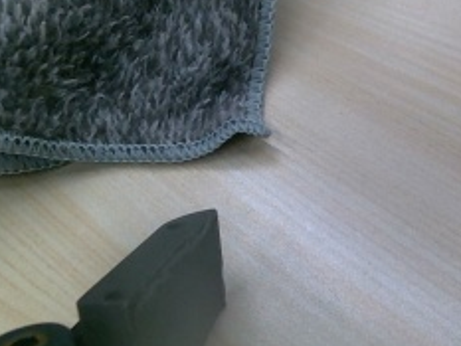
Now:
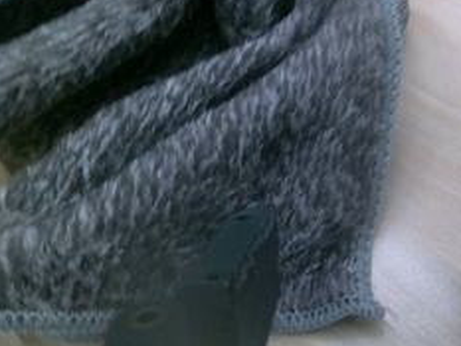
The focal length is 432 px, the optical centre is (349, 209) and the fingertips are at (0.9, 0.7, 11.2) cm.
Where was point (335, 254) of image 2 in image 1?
[226, 92]
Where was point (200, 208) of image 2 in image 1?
[80, 36]
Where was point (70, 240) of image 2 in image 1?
out of view
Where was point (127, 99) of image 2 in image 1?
out of view
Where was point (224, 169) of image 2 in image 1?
out of view
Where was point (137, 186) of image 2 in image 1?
[6, 4]
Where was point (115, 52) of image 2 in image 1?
out of view
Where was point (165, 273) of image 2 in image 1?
[49, 101]
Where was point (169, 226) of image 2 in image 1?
[47, 49]
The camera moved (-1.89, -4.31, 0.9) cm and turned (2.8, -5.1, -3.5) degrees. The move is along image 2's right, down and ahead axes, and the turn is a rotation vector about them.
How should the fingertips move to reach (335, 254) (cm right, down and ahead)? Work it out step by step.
Match in image 1: (226, 92)
Lens distortion: small
Corrected for the turn = (226, 92) rotated by (-2.8, 5.1, 3.5) degrees = (274, 111)
Disparity in y = 111 − 254 = -143 px
Pixels from centre = 111 − 209 = -98 px
Depth = (focal length × move down − pixels from centre × move ahead) ÷ disparity = (432 × (-4.31) − (-98) × 0.9) ÷ (-143) = (-1861.92 − (-88.2)) ÷ (-143) = -1773.72 ÷ (-143) = 12.4 cm
Right of the camera = (x − centre x) × depth ÷ focal length = (335 − 349) × 12.4 ÷ 432 = -0.4 cm
Down from the camera = (y − centre y) × depth ÷ focal length = (254 − 209) × 12.4 ÷ 432 = 1.3 cm
From the fingertips = (right, down, depth) − fingertips = (-0.4, 1.3, 12.4) − (0.9, 0.7, 11.2) = (-1.3, 0.6, 1.2) cm
Between the fingers? maybe
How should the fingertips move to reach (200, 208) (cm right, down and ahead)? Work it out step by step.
Match in image 1: (80, 36)
Lens distortion: small
Corrected for the turn = (80, 36) rotated by (-2.8, 5.1, 3.5) degrees = (144, 54)
Disparity in y = 54 − 208 = -154 px
Pixels from centre = 54 − 209 = -155 px
Depth = (focal length × move down − pixels from centre × move ahead) ÷ disparity = (432 × (-4.31) − (-155) × 0.9) ÷ (-154) = (-1861.92 − (-139.5)) ÷ (-154) = -1722.42 ÷ (-154) = 11.2 cm
Right of the camera = (x − centre x) × depth ÷ focal length = (200 − 349) × 11.2 ÷ 432 = -3.9 cm
Down from the camera = (y − centre y) × depth ÷ focal length = (208 − 209) × 11.2 ÷ 432 = 0.0 cm
From the fingertips = (right, down, depth) − fingertips = (-3.9, 0.0, 11.2) − (0.9, 0.7, 11.2) = (-4.8, -0.7, 0.0) cm
Between the fingers? maybe
